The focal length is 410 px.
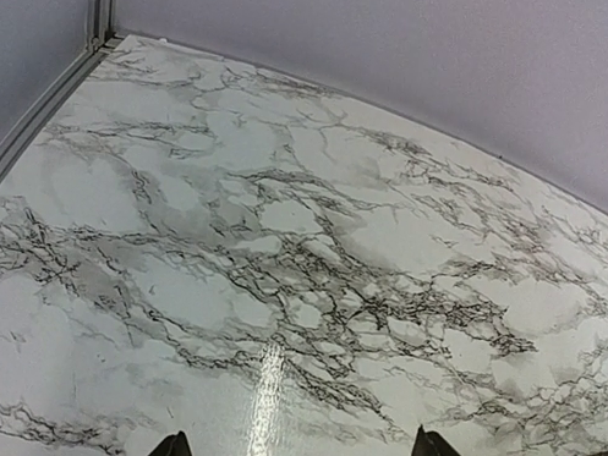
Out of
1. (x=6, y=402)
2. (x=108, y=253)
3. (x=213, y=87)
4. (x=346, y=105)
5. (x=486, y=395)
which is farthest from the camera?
(x=346, y=105)

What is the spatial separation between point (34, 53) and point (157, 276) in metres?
0.327

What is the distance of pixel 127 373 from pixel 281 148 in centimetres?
27.5

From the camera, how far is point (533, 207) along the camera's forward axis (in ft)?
1.761

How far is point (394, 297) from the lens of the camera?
0.358m

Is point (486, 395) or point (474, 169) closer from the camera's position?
point (486, 395)

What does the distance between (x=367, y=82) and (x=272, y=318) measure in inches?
15.13

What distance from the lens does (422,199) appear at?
17.92 inches

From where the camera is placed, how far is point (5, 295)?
0.809ft

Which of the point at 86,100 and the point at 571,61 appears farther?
the point at 571,61

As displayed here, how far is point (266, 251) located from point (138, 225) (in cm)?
10.9

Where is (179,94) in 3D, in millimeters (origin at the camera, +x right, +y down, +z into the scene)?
(-140, -151, 437)

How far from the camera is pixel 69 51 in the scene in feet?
1.521

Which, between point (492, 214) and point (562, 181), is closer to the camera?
point (492, 214)

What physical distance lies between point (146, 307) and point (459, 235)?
1.088 ft

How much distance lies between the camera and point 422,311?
359mm

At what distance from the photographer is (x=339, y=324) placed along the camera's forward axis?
1.066 feet

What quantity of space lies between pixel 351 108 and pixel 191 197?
10.53 inches

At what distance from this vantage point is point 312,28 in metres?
0.502

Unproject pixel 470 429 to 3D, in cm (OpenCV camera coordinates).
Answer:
(14.0, 16.7, 29.8)

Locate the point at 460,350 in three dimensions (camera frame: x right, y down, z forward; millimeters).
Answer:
(142, 110, 345)

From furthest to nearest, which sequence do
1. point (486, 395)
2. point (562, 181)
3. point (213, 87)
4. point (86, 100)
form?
point (562, 181), point (213, 87), point (86, 100), point (486, 395)

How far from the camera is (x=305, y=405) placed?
0.274 meters
